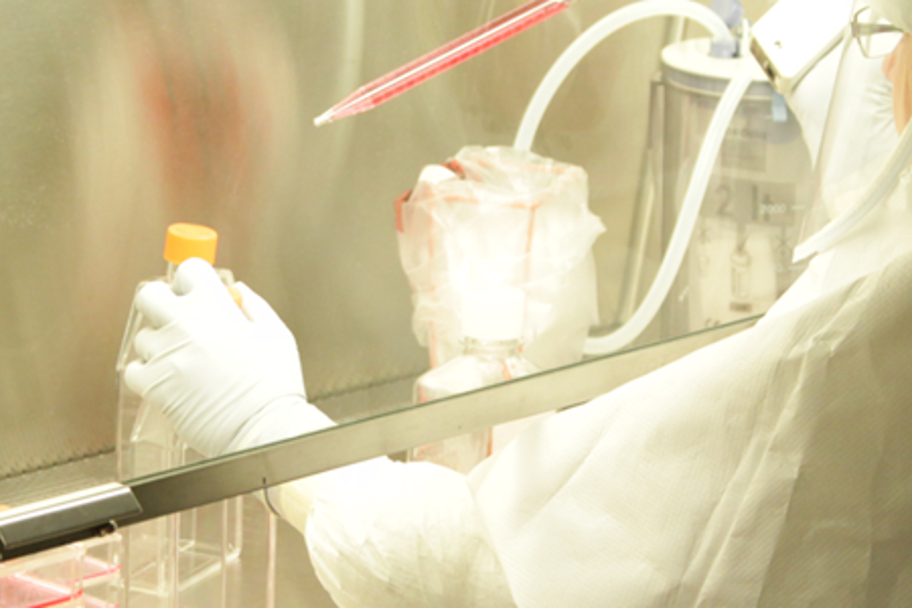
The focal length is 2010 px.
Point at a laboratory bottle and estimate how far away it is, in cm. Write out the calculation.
Pixel: (730, 197)
Edge pixels: (722, 57), (722, 323)
Span in the image = 323 - 57 = 266 px
Physical span: about 20.1 cm
Distance = focal length * physical span / span in the image = 2010 * 20.1 / 266 = 151.9 cm
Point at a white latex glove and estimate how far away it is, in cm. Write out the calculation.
Pixel: (217, 363)
Edge pixels: (140, 284), (296, 434)
Span in the image = sqrt((296 - 140)^2 + (434 - 284)^2) = 216 px
Physical span: about 11.3 cm
Distance = focal length * physical span / span in the image = 2010 * 11.3 / 216 = 105.2 cm
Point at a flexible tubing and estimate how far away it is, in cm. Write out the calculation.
Pixel: (681, 225)
Edge pixels: (621, 349), (746, 80)
Span in the image = sqrt((746 - 621)^2 + (349 - 80)^2) = 297 px
Physical span: about 22.5 cm
Distance = focal length * physical span / span in the image = 2010 * 22.5 / 297 = 152.3 cm
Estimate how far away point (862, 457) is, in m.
0.905
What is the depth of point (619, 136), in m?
1.526
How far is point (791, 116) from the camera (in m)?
1.501
